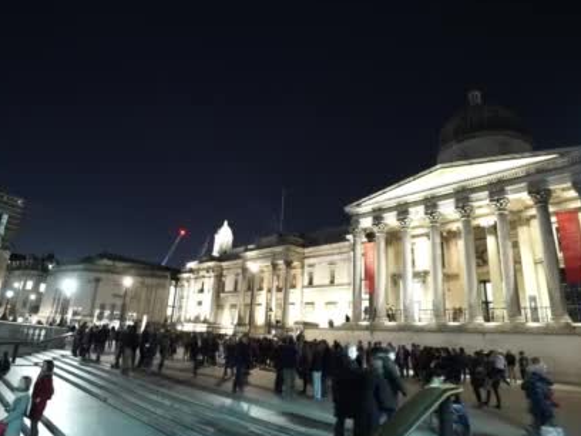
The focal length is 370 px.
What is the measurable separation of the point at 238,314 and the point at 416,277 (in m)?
23.5

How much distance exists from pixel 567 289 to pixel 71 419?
2252 cm

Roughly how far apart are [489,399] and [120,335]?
14.1m

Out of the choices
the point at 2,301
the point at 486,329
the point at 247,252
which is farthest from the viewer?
the point at 2,301

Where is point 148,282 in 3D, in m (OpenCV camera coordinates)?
(-25.93, 11.80, 64.63)

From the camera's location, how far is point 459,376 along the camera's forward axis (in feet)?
40.2

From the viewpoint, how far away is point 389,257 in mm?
29167

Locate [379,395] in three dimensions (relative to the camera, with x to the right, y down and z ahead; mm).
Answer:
(1431, 2917, 6222)

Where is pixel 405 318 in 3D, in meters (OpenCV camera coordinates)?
(6.87, 6.13, 23.16)

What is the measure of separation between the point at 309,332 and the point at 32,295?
7136 cm

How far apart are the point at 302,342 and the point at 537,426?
7.74 meters

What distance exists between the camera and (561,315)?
60.4ft

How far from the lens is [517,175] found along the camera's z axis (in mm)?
21763

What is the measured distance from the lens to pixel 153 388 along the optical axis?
35.2 feet

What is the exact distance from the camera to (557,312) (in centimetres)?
1858

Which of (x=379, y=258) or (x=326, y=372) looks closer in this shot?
(x=326, y=372)

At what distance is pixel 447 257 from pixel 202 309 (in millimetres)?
36465

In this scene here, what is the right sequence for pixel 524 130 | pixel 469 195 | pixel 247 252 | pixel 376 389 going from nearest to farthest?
pixel 376 389
pixel 469 195
pixel 524 130
pixel 247 252

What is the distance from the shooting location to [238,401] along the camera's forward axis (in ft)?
32.6

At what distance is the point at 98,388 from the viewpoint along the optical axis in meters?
11.2

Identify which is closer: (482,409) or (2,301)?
(482,409)

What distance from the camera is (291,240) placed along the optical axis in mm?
43178

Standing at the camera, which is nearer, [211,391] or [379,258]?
[211,391]
